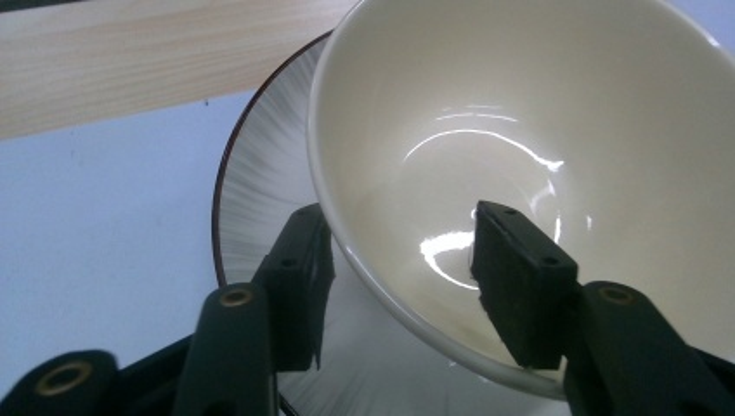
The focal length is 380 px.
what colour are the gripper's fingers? the gripper's fingers are black.
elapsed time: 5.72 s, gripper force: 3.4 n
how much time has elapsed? 5.72 s have elapsed.
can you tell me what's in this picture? a dark gripper is holding the rim of a shiny cream bowl over a plate with a dark edge, on a pale surface with some light wood behind.
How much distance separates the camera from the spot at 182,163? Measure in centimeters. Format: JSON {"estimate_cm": 15.7}
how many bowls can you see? just one bowl
